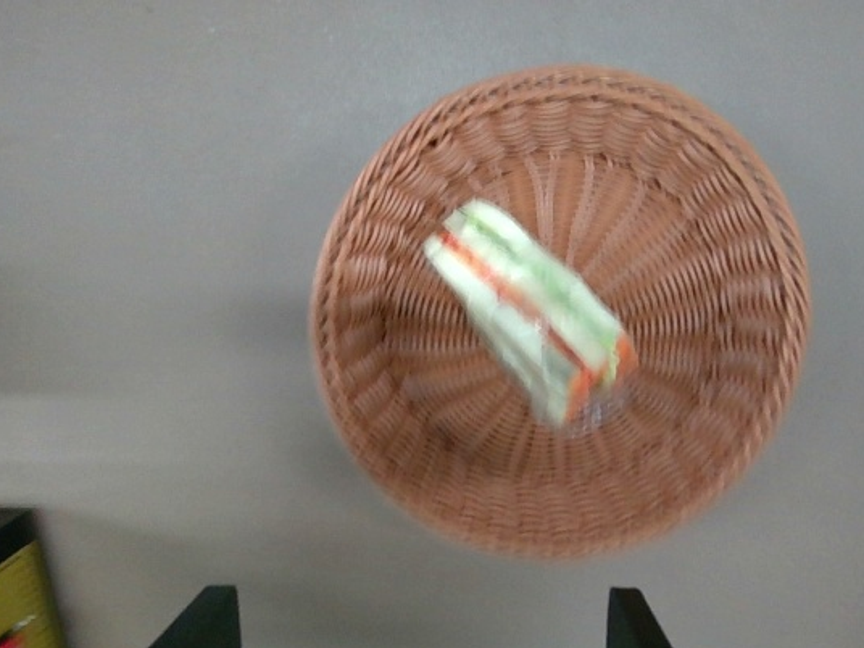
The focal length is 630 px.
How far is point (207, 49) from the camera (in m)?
0.379
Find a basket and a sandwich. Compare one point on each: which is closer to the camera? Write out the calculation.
Basket: at (697, 453), depth ~ 41.0 cm
Sandwich: at (527, 310), depth ~ 32.3 cm
Comparison: 32.3 < 41.0
Closer to the camera: sandwich
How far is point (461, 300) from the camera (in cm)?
37.7
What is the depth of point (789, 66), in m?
0.373
